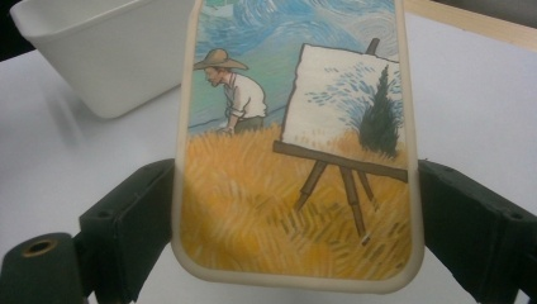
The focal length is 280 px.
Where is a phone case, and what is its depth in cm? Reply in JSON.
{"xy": [296, 212], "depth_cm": 7.7}
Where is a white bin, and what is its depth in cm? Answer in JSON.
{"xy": [109, 41], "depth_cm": 22.8}
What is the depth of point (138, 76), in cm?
26.2
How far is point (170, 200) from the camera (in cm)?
7.9
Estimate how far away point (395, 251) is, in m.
0.077
